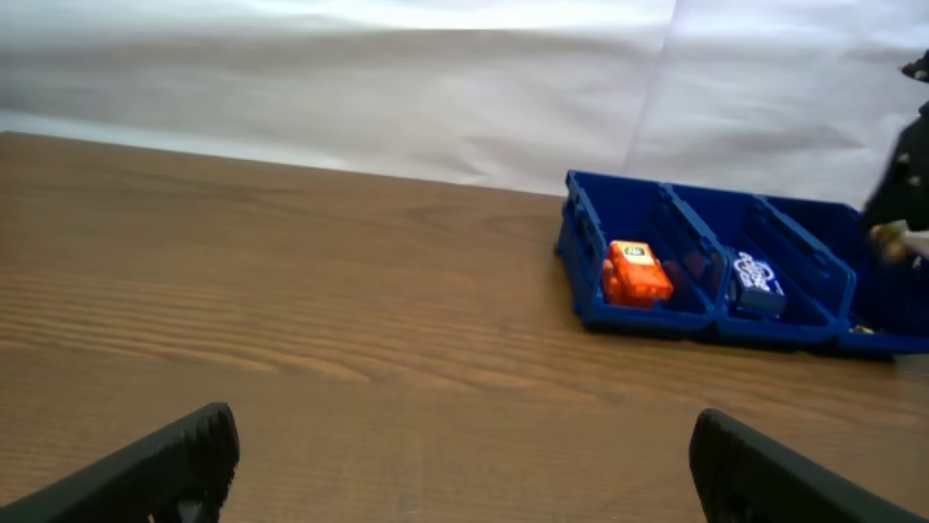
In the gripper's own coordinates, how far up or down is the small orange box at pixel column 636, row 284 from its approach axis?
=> Down by 11.3 cm
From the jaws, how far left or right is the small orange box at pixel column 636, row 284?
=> Right by 13.2 cm
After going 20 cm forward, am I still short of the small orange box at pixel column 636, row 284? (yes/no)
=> Yes
